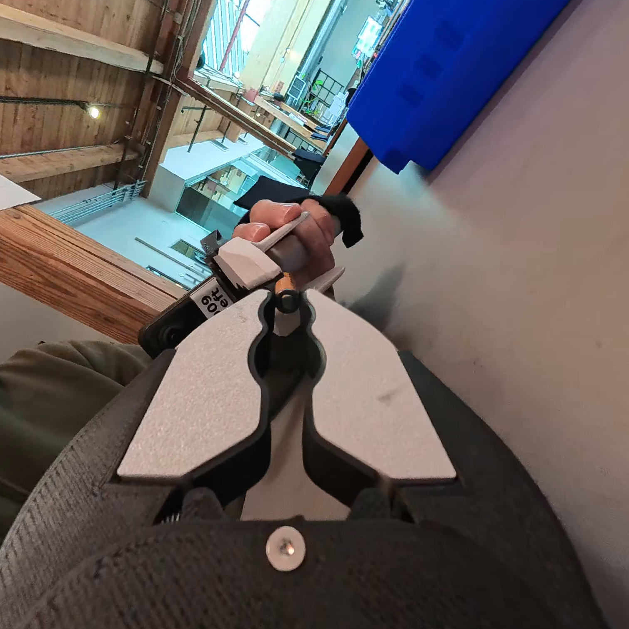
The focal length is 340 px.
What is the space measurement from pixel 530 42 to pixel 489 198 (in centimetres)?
17.0

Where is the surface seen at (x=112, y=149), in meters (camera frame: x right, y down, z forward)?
(-2.908, -2.336, 4.527)

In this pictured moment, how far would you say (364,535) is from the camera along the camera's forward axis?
52 millimetres

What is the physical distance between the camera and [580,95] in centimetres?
20.1

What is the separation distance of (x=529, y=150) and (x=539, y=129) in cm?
1.5

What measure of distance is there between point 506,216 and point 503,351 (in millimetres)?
92

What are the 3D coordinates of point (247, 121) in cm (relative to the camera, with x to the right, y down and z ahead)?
(-102.3, -279.6, 480.7)

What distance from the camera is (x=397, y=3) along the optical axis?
4833 mm

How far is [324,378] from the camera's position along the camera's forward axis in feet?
0.283

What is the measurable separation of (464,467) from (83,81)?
510.9 centimetres

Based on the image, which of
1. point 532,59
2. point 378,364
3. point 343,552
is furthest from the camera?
point 532,59

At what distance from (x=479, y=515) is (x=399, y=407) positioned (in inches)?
0.98

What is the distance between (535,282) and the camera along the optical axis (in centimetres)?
15.8

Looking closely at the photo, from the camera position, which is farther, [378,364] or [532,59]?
[532,59]

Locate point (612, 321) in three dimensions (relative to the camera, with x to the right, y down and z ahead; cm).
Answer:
(9.6, 0.3, 12.0)

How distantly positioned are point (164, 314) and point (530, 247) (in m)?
0.242

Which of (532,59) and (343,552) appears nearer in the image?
(343,552)

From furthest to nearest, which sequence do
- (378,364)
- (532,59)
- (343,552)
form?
(532,59) > (378,364) > (343,552)

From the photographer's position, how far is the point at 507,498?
0.064 meters

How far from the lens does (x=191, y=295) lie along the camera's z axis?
0.272 metres

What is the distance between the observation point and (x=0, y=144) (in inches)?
117.19

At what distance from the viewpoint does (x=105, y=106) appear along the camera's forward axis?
4103mm
